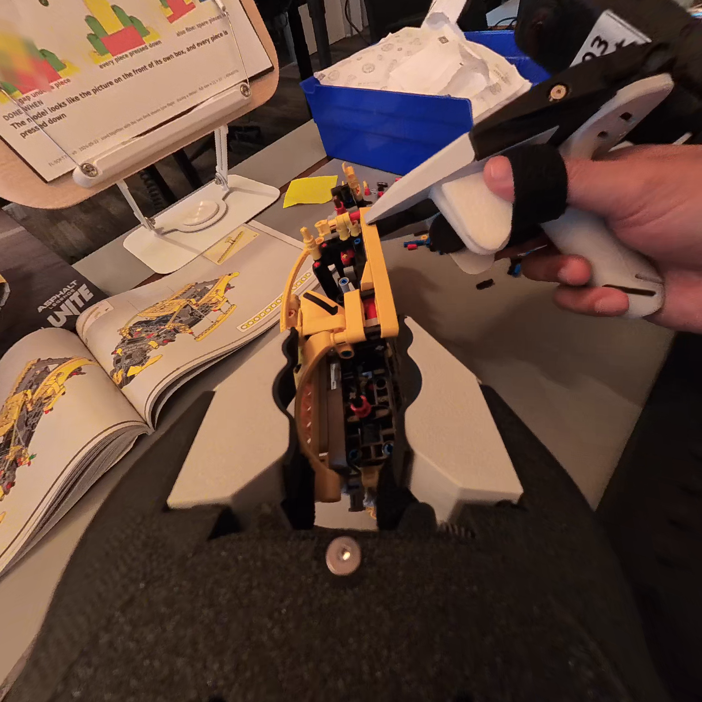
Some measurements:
Q: Work out whether the surface at (45,358) or the half-built yellow-and-black model located at (342,342) is the more distant one.
A. the surface at (45,358) B. the half-built yellow-and-black model located at (342,342)
A: A.
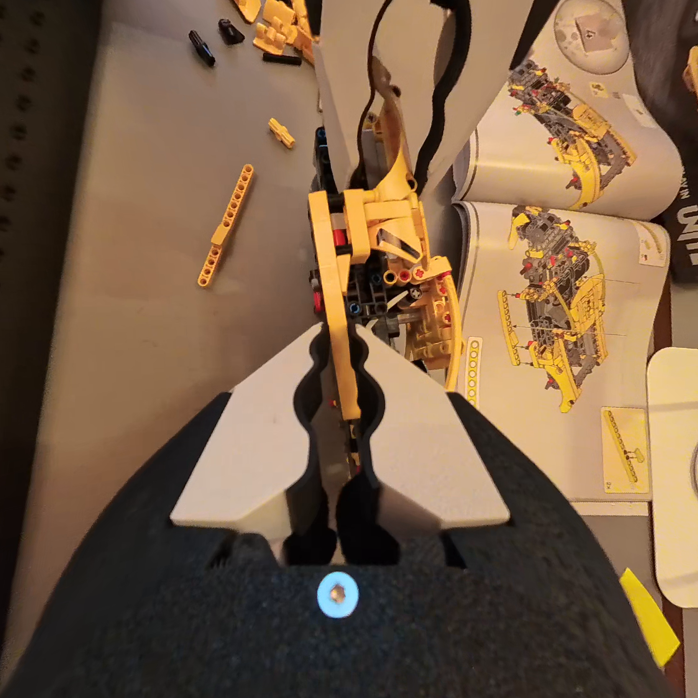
Q: Work out whether the surface at (241,272) or the long yellow beam located at (335,308) is the more distant one.
A. the surface at (241,272) B. the long yellow beam located at (335,308)
A: A.
